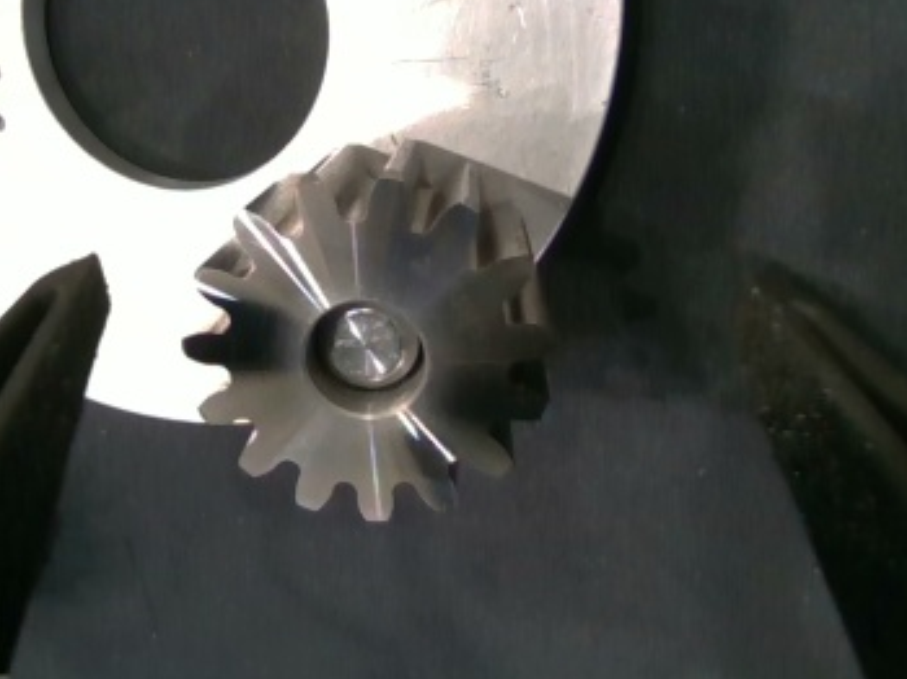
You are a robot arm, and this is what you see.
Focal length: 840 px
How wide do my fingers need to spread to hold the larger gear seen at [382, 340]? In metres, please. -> 0.041 metres
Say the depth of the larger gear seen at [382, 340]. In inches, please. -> 4.3 inches
